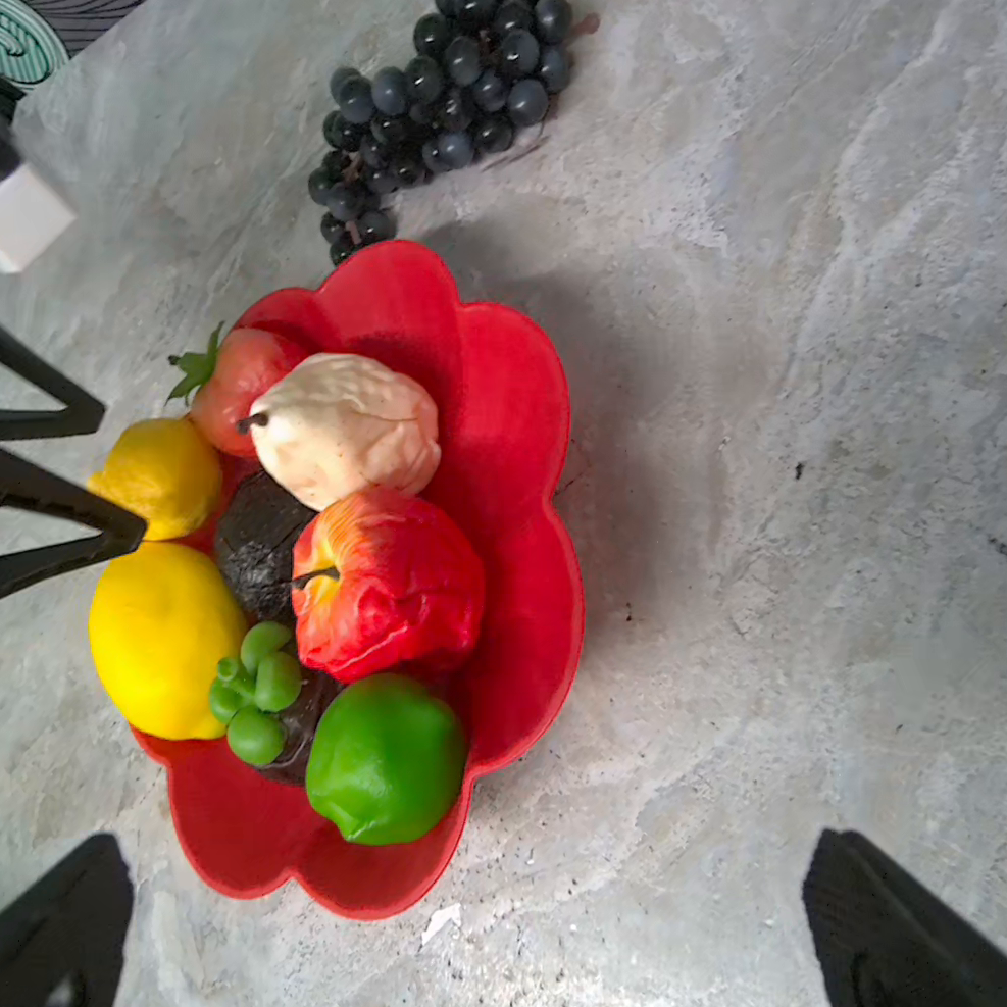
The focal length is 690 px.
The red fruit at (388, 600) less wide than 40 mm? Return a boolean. False
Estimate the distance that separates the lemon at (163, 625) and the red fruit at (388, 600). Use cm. approx 11.4 cm
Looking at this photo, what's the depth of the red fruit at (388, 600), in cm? 23.8 cm.
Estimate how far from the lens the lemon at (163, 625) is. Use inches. It's roughly 11.4 in from the lens.
